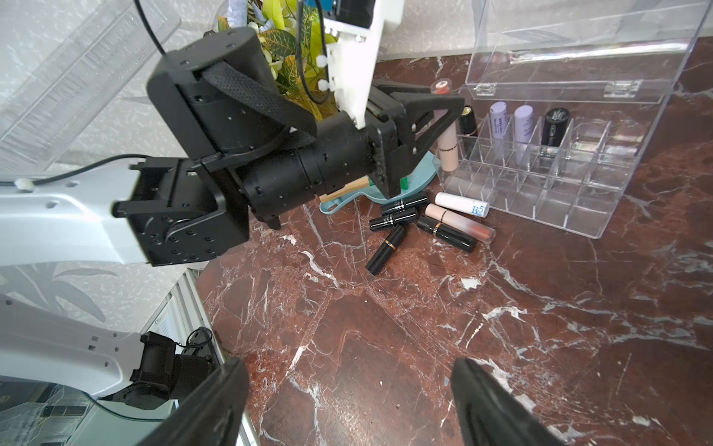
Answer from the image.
(1) distance from camera to the point at (230,203)? Use a full sentence.
Solution: The camera depth at the point at (230,203) is 7.6 in.
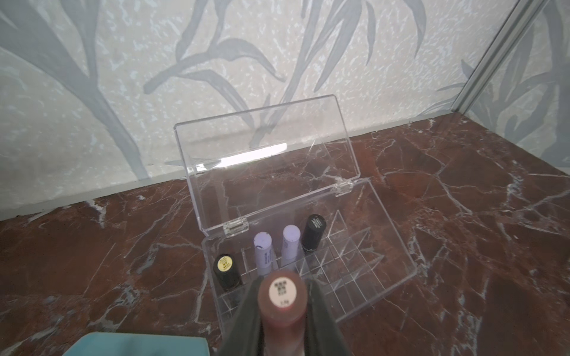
(2) distance from camera to the point at (286,59)? Use a full sentence.
Solution: The camera depth at the point at (286,59) is 13.0 in.
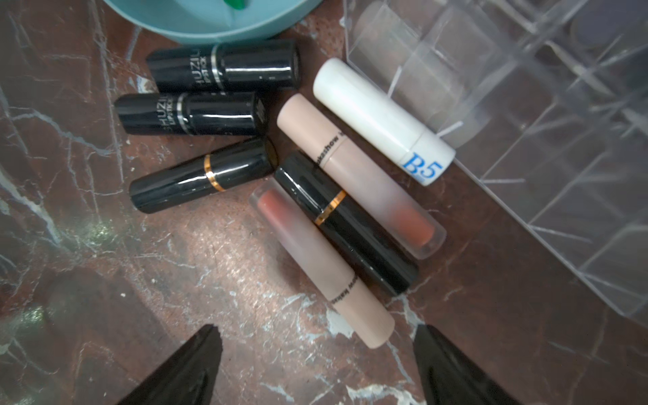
(3) distance from camera to the point at (125,155)? Use a full sentence.
Solution: The camera depth at the point at (125,155) is 5.5 in.
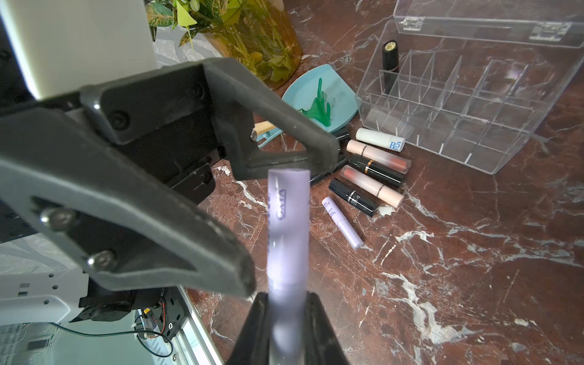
(4) distance from camera to the point at (232,307)? Use a full sentence.
Solution: The camera depth at the point at (232,307) is 14.2 in.
